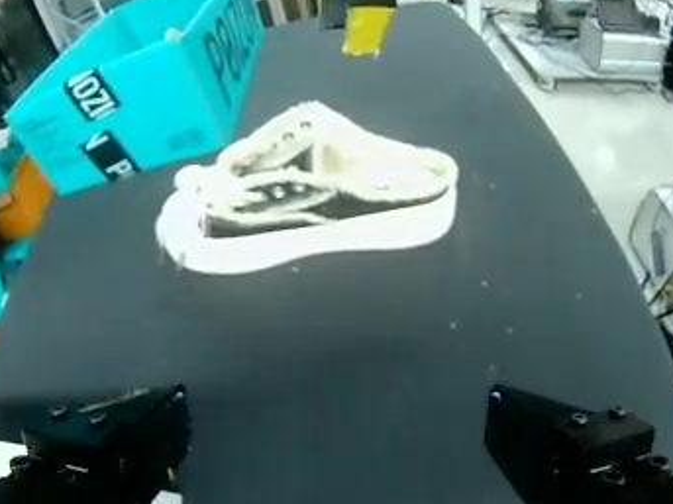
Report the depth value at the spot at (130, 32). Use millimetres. 676 mm
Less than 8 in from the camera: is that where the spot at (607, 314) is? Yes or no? no
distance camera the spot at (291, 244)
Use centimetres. 34.7 cm
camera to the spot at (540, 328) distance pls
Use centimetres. 27.6 cm
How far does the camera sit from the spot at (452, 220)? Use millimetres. 354 mm
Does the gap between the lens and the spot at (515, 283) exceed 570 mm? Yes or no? no
